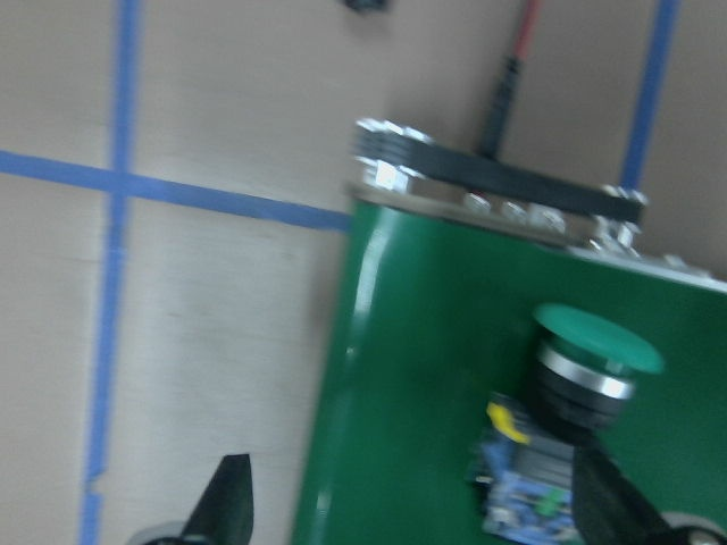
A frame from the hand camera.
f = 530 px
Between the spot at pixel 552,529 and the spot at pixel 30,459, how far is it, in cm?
25.5cm
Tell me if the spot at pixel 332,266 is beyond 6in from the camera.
Yes
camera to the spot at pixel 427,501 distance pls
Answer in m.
0.208m
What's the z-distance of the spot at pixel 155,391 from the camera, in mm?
267mm
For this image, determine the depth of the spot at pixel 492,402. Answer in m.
0.204m
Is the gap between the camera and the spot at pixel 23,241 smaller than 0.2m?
No
